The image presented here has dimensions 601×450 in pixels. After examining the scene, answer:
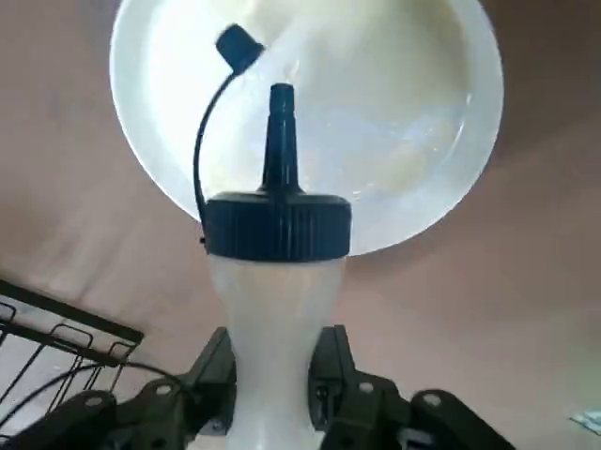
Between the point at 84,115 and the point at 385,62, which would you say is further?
the point at 84,115

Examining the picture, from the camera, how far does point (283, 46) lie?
0.17 metres

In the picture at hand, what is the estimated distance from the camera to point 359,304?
328mm

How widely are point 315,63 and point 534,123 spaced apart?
0.367ft

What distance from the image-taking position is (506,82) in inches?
6.53

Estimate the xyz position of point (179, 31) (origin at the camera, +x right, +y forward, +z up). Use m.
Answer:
(-0.055, 0.160, 0.088)

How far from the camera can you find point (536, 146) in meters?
0.19

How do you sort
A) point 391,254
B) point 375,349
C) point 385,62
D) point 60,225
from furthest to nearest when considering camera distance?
1. point 375,349
2. point 60,225
3. point 391,254
4. point 385,62

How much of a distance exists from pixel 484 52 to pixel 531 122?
0.199 feet

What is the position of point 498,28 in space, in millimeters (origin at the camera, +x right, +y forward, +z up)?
(81, 150, 84)

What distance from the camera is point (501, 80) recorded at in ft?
0.47

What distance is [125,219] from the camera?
27.9 centimetres

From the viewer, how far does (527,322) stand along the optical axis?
314 millimetres

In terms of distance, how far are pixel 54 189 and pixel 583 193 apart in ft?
1.14

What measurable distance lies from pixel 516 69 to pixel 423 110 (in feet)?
0.14

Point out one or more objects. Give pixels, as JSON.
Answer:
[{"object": "transparent sauce bottle", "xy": [277, 310]}]

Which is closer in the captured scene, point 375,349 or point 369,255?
point 369,255

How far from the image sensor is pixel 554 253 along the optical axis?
0.804ft
